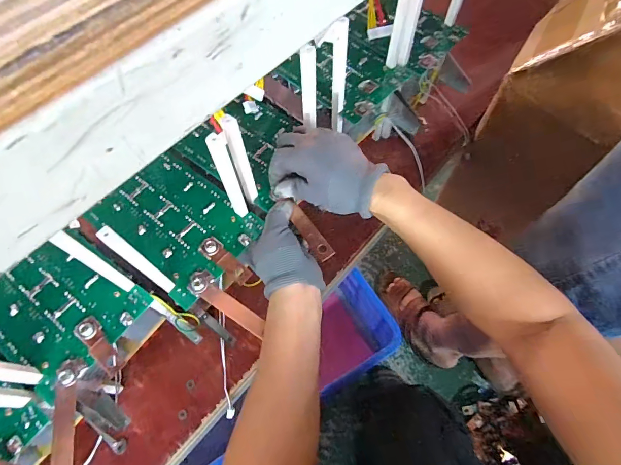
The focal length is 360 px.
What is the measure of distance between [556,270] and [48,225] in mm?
436

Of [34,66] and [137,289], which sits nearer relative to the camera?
[34,66]

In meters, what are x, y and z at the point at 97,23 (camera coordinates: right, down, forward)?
(-0.059, -0.058, 0.099)

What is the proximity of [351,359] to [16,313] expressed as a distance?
74.8cm

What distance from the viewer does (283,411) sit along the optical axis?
0.34 m

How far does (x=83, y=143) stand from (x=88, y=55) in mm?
26

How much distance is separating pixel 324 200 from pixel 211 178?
165 mm

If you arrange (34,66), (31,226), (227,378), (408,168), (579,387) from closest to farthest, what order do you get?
(34,66)
(31,226)
(579,387)
(227,378)
(408,168)

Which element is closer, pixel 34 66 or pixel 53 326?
pixel 34 66

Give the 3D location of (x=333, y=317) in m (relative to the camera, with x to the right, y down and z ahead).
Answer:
(0.061, 0.231, 0.979)

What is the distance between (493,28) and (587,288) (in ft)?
2.48

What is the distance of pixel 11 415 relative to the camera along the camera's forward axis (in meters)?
0.34

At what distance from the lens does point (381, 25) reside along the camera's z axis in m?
0.57

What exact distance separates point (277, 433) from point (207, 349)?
221mm

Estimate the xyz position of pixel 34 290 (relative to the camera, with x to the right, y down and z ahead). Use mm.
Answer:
(-302, 64, 396)

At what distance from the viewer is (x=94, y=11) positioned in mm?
97

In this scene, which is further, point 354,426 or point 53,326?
point 354,426

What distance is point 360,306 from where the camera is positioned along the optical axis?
0.89 metres

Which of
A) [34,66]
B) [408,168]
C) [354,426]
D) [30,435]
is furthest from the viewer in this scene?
[354,426]

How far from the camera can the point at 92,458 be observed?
18.19 inches

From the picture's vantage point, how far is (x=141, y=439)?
479 mm

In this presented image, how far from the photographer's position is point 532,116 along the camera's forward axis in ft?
1.82

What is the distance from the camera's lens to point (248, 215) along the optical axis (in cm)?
43.0
